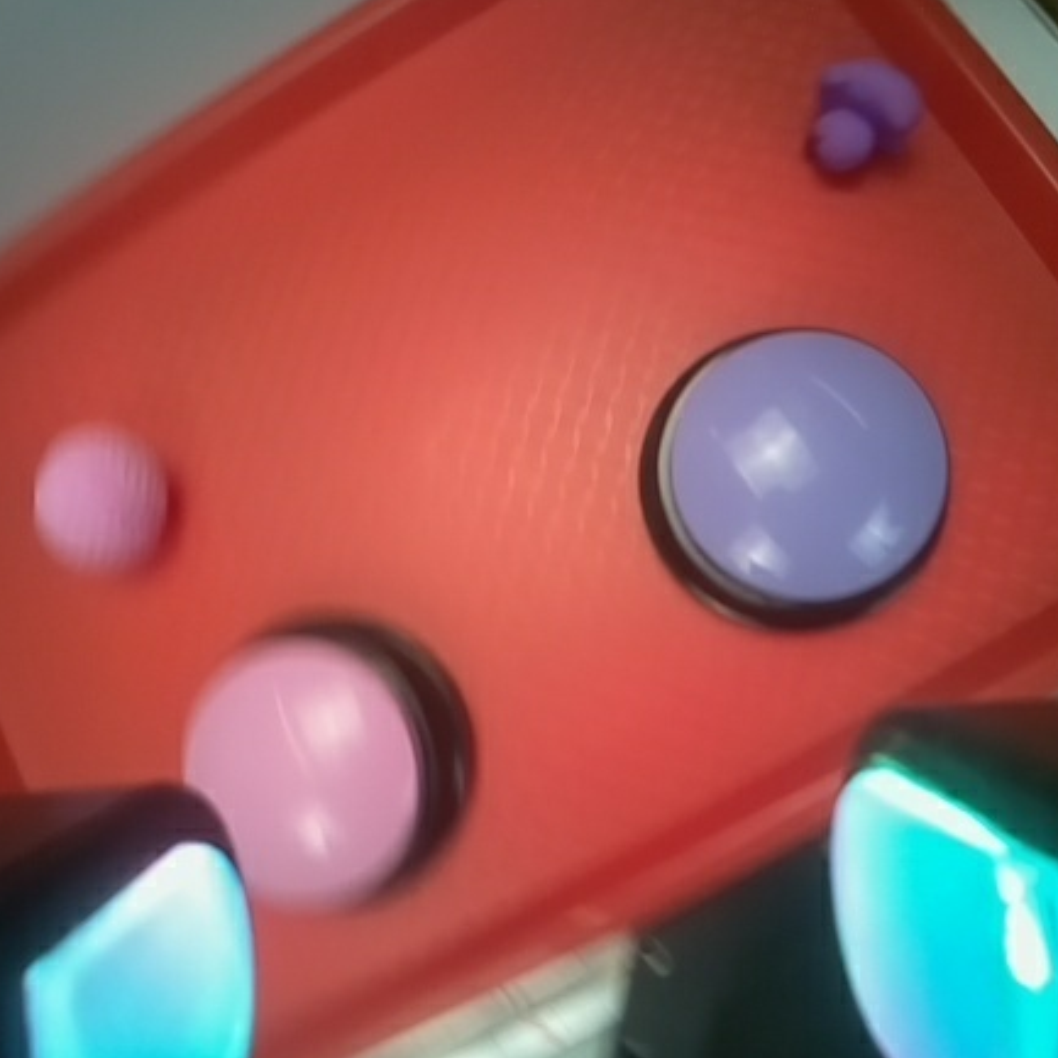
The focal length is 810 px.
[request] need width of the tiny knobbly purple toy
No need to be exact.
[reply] about 3 cm
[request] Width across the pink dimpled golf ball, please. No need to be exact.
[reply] about 4 cm
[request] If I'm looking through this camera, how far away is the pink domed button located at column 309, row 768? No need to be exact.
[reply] about 22 cm
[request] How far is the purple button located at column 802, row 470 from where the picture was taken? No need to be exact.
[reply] about 21 cm
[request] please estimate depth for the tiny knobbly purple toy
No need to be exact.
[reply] about 23 cm
